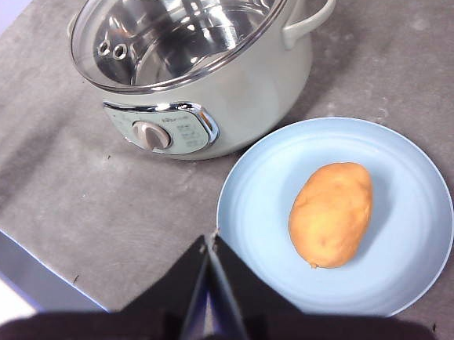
Please determine how far apart the potato near (332,214) and the lid near (179,32) are. I need it in inches. 13 in
How far does the camera sit from the lid near (179,32) (inches)? 18 in
Can u tell how long the potato near (332,214) is
I need it in inches. 4 in
Wider than 4.9 in? I mean the potato near (332,214). nope
How far into the scene is the plate near (266,200), counting from the camera (inches)? 14 in
